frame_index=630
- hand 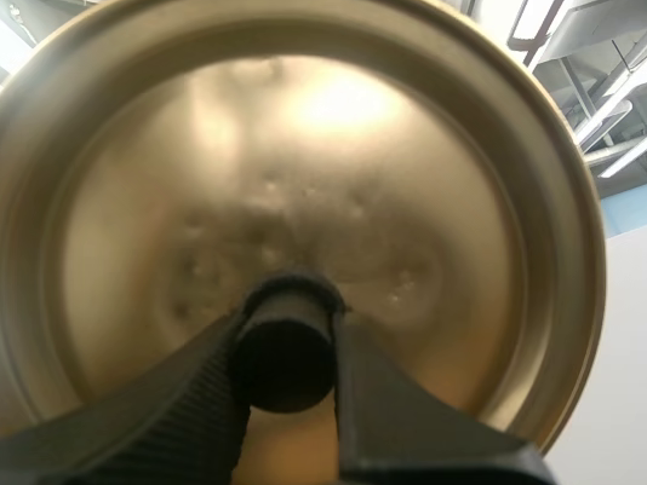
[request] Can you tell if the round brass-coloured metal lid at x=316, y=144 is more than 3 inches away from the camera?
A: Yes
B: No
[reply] A: Yes
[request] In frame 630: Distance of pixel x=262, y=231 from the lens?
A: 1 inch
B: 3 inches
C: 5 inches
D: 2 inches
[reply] C: 5 inches
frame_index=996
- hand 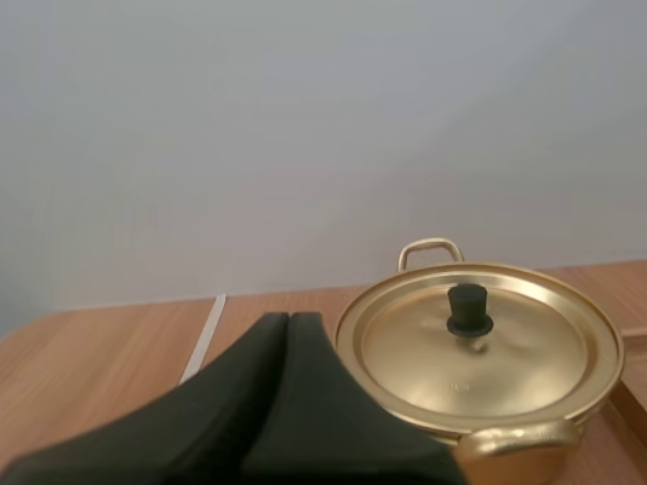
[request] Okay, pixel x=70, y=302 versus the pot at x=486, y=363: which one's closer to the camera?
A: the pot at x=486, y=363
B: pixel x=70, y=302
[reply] A: the pot at x=486, y=363
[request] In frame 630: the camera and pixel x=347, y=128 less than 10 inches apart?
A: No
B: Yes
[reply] B: Yes
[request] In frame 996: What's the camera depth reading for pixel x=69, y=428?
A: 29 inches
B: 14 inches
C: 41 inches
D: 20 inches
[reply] B: 14 inches
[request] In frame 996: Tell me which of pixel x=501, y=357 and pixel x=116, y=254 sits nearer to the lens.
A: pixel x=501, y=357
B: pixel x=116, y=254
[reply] A: pixel x=501, y=357
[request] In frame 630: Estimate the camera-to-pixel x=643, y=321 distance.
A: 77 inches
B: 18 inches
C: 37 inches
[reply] B: 18 inches
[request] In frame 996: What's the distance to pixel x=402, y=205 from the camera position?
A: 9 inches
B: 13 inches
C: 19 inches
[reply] C: 19 inches
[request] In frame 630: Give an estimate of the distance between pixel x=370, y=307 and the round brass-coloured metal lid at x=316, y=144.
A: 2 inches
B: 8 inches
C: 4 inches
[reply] A: 2 inches
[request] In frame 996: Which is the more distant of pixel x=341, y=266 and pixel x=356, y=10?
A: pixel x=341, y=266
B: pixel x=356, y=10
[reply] A: pixel x=341, y=266
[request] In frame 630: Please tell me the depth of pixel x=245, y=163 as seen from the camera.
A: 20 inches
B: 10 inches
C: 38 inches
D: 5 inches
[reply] D: 5 inches
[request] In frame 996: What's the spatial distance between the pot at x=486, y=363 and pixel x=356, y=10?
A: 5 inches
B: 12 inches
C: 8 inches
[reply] B: 12 inches
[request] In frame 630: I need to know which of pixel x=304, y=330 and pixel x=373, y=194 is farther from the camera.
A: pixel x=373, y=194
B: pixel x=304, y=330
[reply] A: pixel x=373, y=194
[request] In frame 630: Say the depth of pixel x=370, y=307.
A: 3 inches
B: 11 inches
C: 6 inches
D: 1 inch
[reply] C: 6 inches
